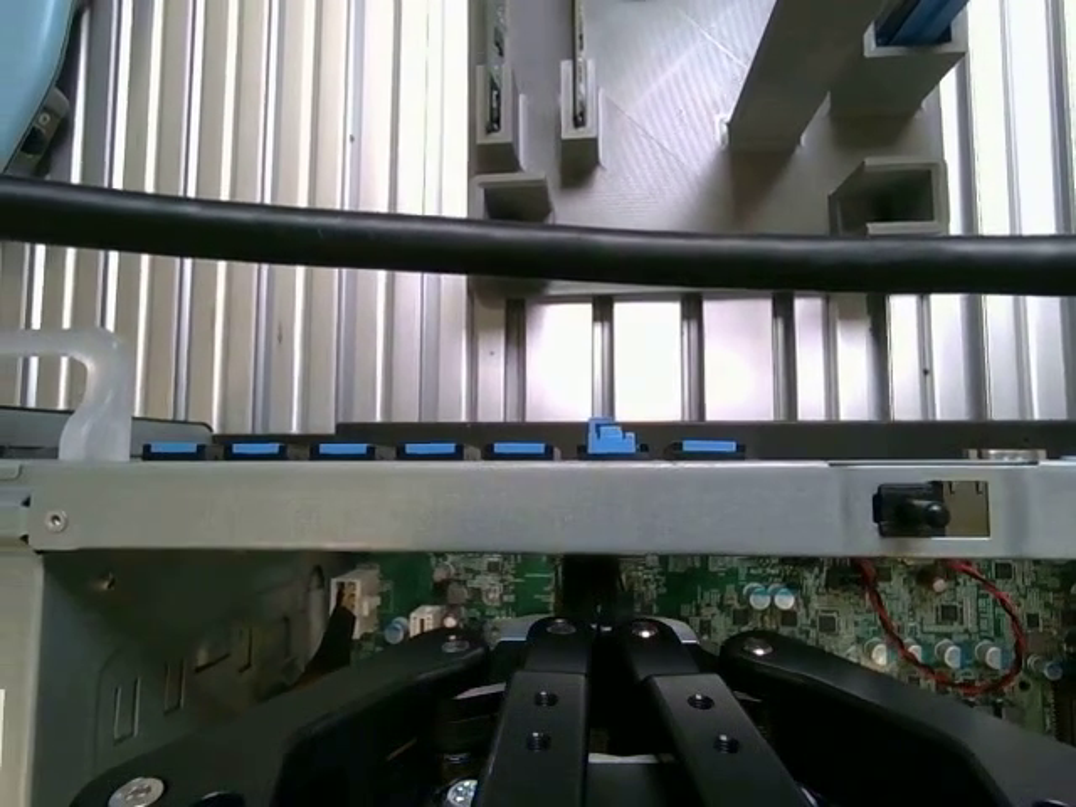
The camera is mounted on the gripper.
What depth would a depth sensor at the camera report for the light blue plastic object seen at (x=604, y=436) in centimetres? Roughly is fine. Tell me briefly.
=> About 15 cm.
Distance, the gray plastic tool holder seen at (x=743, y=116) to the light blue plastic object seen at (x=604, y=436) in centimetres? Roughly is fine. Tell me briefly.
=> The distance is about 18 cm.
